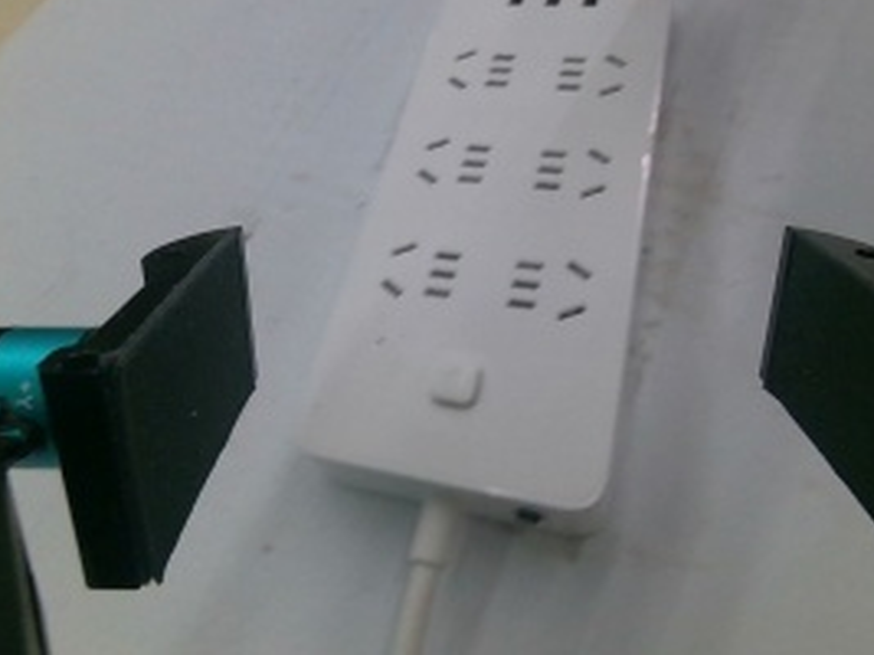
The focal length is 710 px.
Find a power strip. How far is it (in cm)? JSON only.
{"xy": [505, 214], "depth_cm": 22.2}
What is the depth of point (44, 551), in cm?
22.3
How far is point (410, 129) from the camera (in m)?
0.248
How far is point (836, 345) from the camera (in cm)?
9.2
